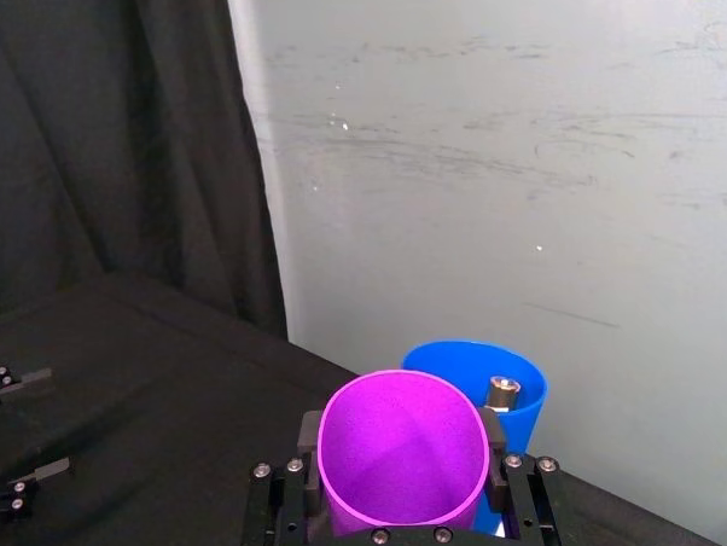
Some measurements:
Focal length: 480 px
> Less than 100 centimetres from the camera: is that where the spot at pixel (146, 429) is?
Yep.
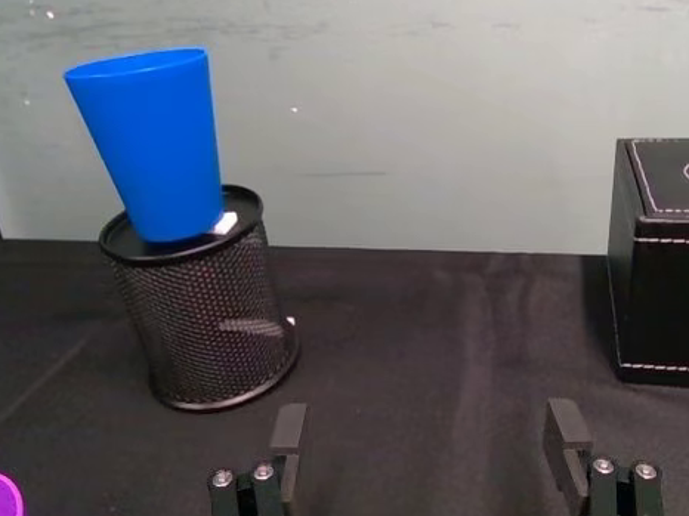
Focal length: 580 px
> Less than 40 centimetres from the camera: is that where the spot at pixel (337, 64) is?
Nope.
